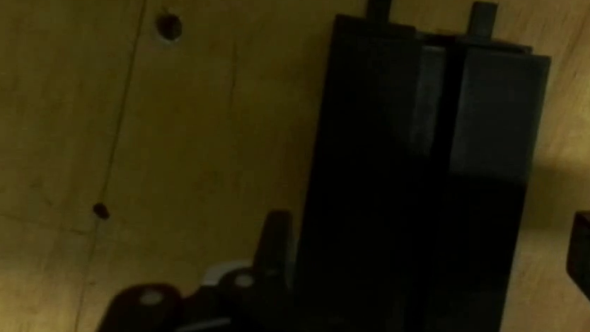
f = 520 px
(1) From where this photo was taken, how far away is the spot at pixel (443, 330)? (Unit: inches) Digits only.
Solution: 6.7
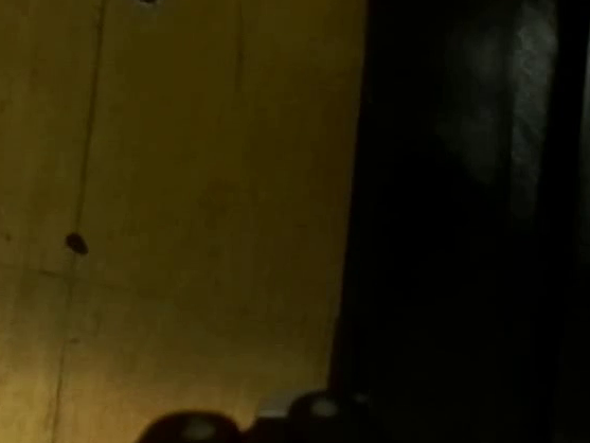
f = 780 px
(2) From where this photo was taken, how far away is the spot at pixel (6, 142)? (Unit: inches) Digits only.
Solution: 8.2
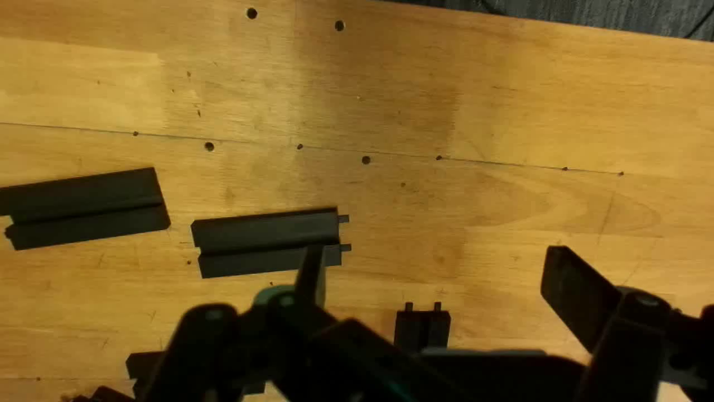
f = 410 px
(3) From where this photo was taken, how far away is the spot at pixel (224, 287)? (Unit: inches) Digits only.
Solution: 18.4
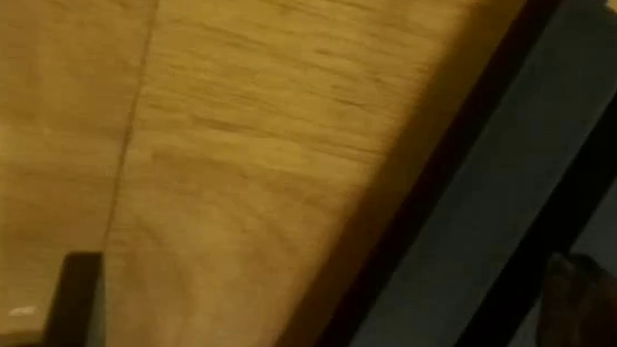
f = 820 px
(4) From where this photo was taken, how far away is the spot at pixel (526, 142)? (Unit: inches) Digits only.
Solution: 8.2
